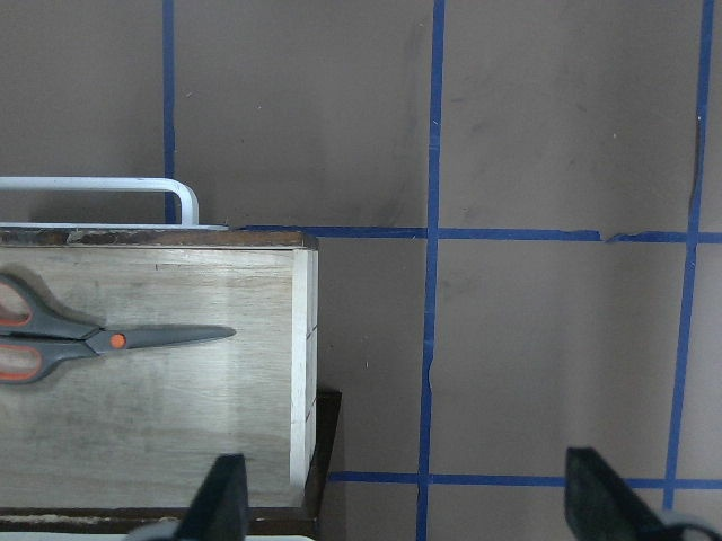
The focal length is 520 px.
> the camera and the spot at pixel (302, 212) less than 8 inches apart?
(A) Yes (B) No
(B)
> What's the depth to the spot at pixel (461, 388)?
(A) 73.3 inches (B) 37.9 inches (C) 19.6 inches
(C)
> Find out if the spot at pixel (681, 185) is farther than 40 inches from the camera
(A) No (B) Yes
(A)
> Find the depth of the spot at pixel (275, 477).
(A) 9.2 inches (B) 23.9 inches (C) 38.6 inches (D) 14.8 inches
(D)
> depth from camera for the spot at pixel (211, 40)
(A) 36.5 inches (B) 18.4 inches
(B)
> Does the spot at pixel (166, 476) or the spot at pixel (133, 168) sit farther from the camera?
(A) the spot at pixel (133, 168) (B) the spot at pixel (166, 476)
(A)
